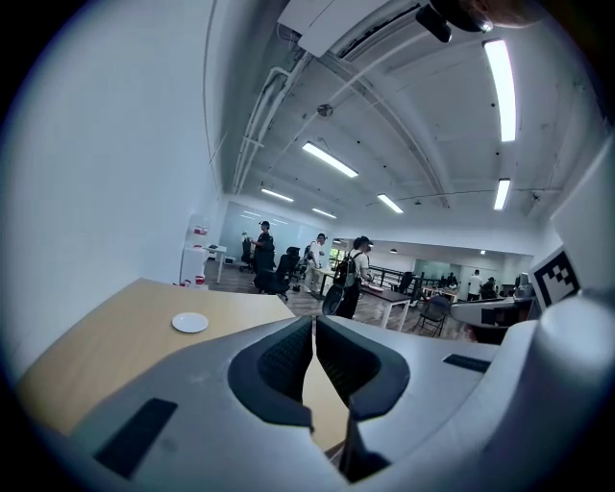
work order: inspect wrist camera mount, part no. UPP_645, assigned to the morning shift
How far away from the viewer does the surface at x=416, y=310 sit? Answer in a sentence. -> From where the picture was taken, the surface at x=416, y=310 is about 3.45 m away.
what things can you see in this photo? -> a wooden table, a white plate, people, office chairs, desks, ceiling lights and a gripper
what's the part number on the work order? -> UPP_645
distance from camera to the white plate at x=189, y=324? Answer in a sentence. -> The z-distance from the camera to the white plate at x=189, y=324 is 0.44 m.
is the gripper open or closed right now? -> it looks closed, or nearly so, with the finger tips meeting.
How far apart, point to point, are the surface at x=409, y=157 and the white plate at x=189, y=324? Answer in a sentence. -> The surface at x=409, y=157 and the white plate at x=189, y=324 are 3.95 m apart.
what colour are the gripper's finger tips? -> the gripper's finger tips are black.
The surface at x=221, y=139: more than 4.1 m from the lens or not? -> no
